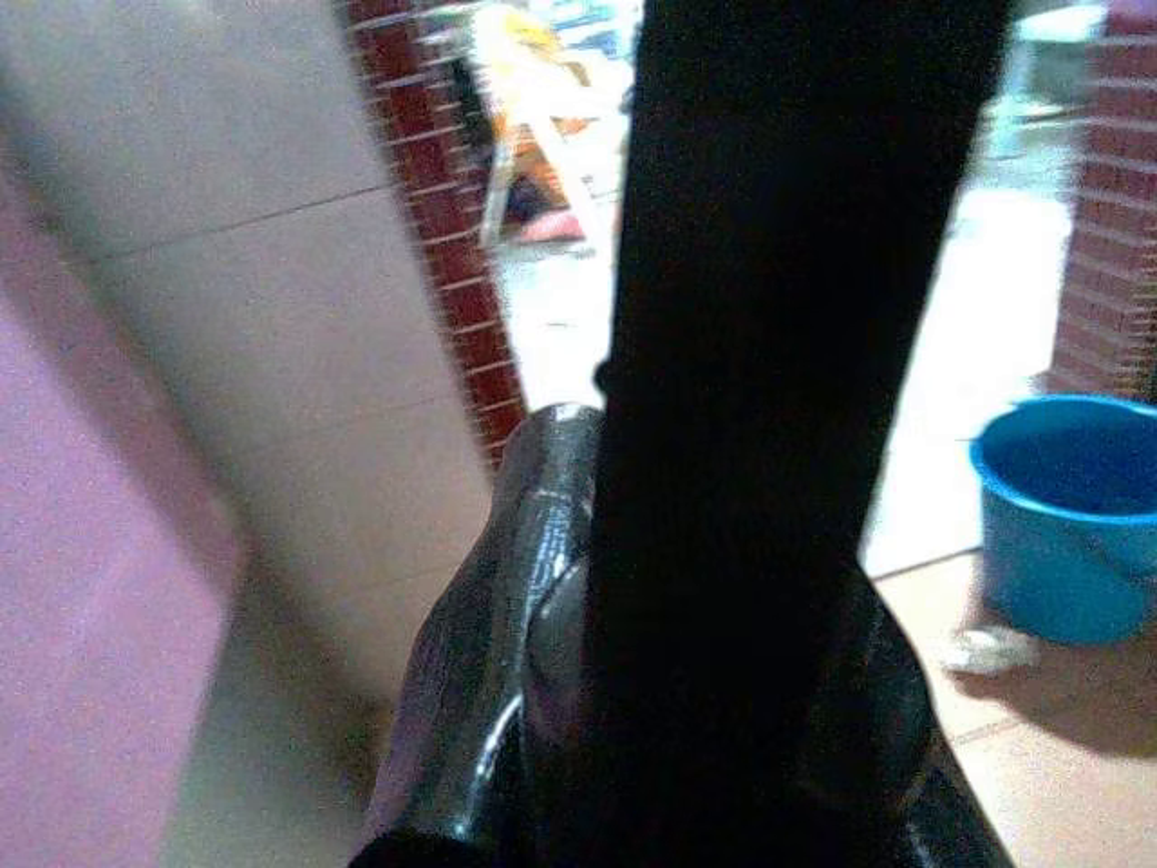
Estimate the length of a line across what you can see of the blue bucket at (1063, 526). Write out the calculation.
Actual size ≈ 33.0 cm
Endpoints: (1063, 396), (1063, 641)
Apparent size = 641 − 396 = 245 px
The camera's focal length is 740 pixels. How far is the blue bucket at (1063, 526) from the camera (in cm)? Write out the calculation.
Depth = focal length × actual size / apparent size = 740 × 33.0 / 245 = 99.7 cm
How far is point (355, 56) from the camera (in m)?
0.66
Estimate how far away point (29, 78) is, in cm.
63.5
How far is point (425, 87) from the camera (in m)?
0.69
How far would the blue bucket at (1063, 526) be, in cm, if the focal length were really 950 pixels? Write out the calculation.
Depth = focal length × actual size / apparent size = 950 × 33.0 / 245 = 128.0 cm
